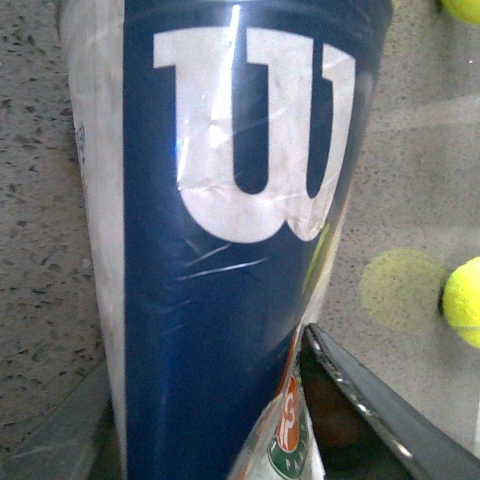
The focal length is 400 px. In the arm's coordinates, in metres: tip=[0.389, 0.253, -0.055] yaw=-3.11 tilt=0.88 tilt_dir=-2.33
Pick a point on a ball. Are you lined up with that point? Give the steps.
Ball: at (472, 299)
Where the gripper would land if it went straight down: (138, 318)
Gap right in the picture: about 0.240 m
Gap up in the picture: about -0.003 m
Picture right, in the arm's axes = (cos(yaw), sin(yaw)) = (cos(-3.11), sin(-3.11)) = (-1.000, -0.032)
Picture up, in the arm's axes = (-sin(yaw), cos(yaw)) = (0.032, -1.000)
Move = gap right * picture right + gap up * picture up = 0.240 * (-1.000, -0.032) + (-0.003) * (0.032, -1.000) = (-0.240, -0.005) m
New position = tip + move = (0.389, 0.253) + (-0.240, -0.005) = (0.149, 0.248) m
Distance to move = sqrt((-0.240)^2 + (-0.005)^2) = 0.240 m
Lined up (within 0.02 m)? 0.240 >= 0.02, so no
